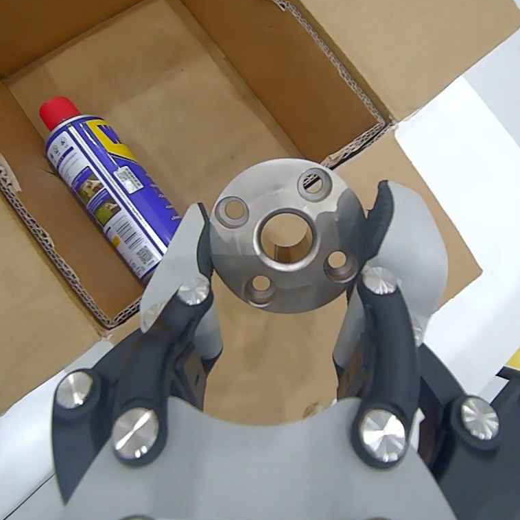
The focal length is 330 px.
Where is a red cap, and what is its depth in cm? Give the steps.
Position in the image: (59, 112)
Opposite edges: (42, 120), (71, 103)
Span in the image = √((71 - 42)² + (120 - 103)²) = 34 px
Physical span ≈ 3.1 cm
Depth = focal length × physical span / span in the image = 330 × 3.1 / 34 = 30.1 cm
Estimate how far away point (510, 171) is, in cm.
42.3
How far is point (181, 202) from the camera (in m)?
0.355
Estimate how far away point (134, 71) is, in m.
0.367
